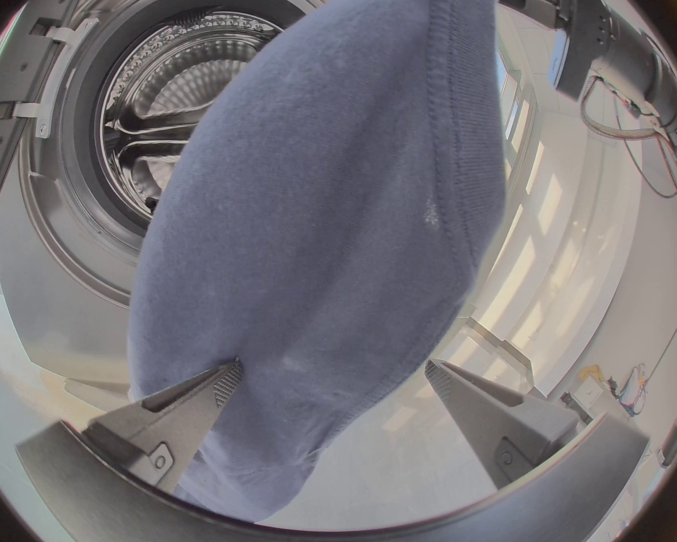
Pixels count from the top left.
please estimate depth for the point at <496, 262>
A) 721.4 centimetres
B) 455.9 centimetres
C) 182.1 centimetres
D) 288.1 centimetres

C

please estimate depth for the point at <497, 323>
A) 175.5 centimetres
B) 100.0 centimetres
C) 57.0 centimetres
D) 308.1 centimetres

A

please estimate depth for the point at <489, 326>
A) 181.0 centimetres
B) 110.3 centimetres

A

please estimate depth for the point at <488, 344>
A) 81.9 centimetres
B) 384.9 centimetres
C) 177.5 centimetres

C

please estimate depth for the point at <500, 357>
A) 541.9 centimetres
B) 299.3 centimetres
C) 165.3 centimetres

C

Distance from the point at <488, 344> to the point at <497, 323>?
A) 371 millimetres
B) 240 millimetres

B

